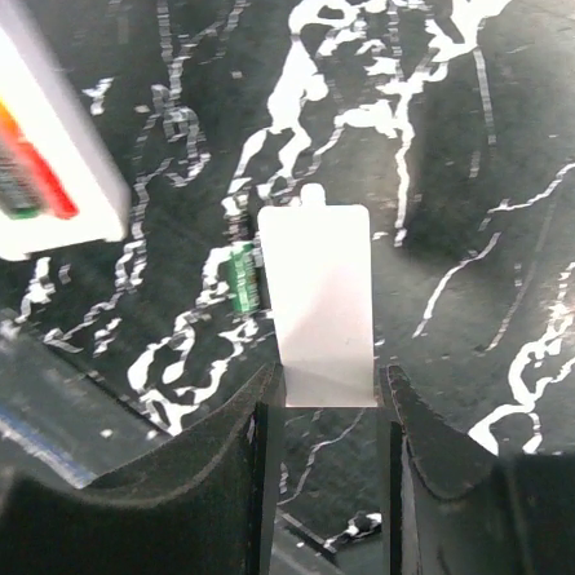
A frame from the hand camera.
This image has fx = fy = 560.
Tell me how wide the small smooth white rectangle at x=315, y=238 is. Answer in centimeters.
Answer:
Maybe 2.4 cm.
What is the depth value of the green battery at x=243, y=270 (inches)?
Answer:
About 9.3 in.
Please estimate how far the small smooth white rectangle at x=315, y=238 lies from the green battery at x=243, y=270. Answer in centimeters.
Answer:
Looks like 11.9 cm.
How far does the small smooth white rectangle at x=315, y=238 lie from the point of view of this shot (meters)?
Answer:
Maybe 0.123 m.
